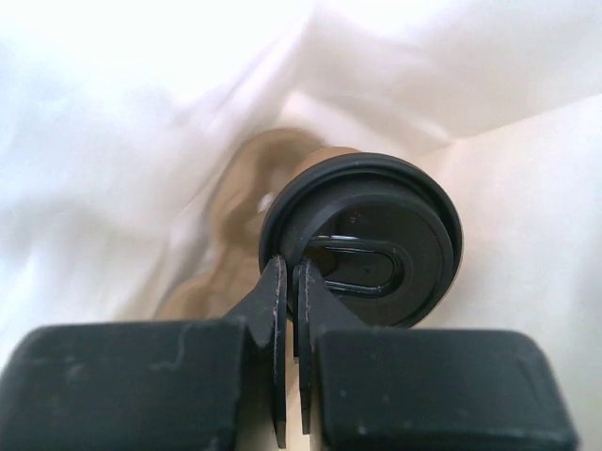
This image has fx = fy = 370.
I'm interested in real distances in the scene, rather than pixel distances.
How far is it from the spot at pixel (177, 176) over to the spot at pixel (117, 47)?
around 10.0 cm
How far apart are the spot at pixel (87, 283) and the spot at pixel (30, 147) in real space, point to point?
around 11.3 cm
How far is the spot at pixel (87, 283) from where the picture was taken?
around 28.7 cm
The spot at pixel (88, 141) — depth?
around 23.9 cm
